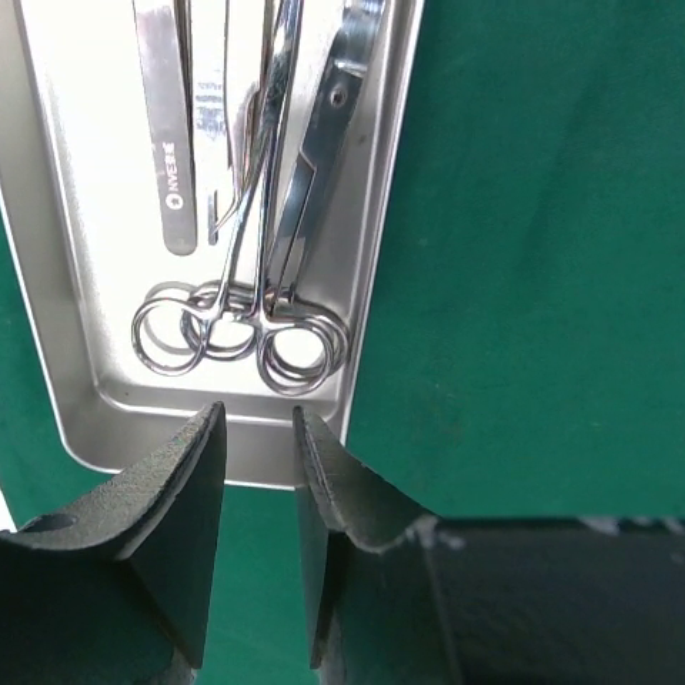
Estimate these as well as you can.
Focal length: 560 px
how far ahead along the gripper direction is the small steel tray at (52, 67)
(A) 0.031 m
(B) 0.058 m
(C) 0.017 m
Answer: B
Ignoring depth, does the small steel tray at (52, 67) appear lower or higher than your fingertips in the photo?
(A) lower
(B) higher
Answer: B
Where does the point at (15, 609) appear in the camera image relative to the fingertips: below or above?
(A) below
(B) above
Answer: A
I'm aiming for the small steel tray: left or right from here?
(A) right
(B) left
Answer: B
